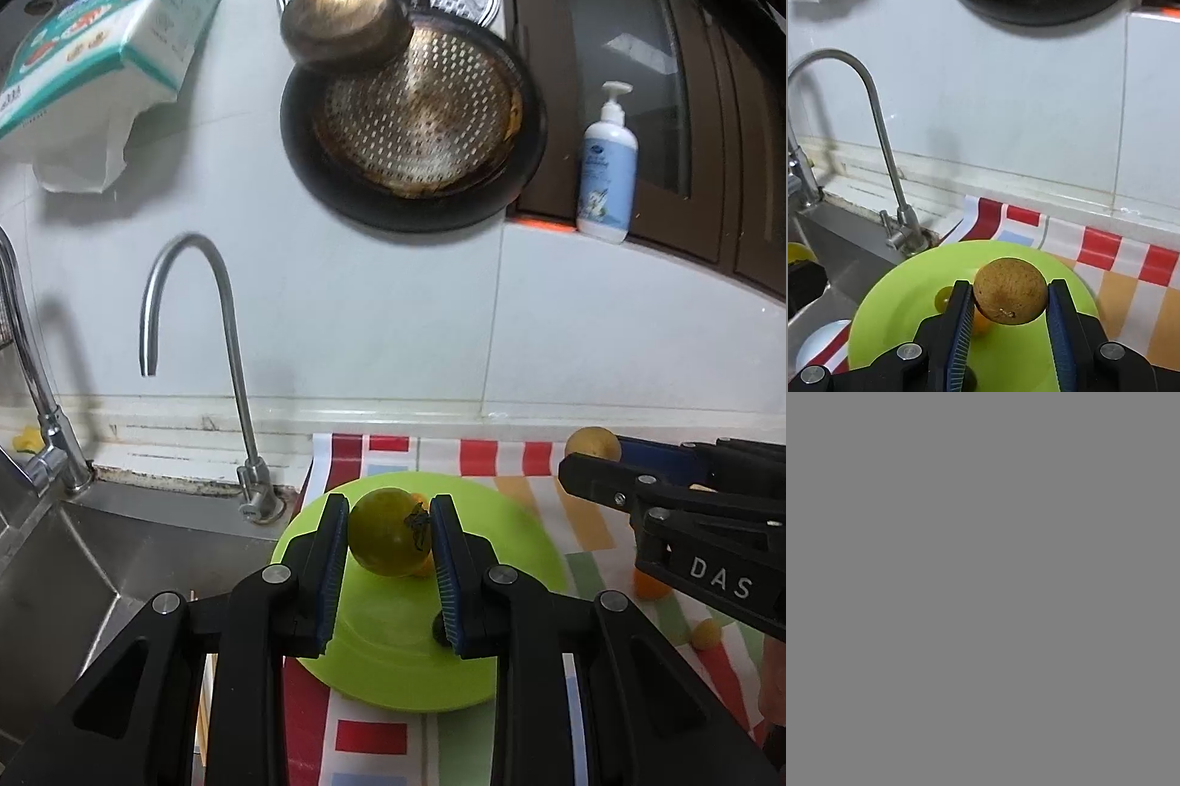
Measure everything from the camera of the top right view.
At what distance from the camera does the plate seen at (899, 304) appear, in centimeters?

29.2 cm

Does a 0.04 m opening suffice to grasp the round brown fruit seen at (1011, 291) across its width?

yes

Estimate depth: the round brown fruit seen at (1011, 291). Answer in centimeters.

10.8 cm

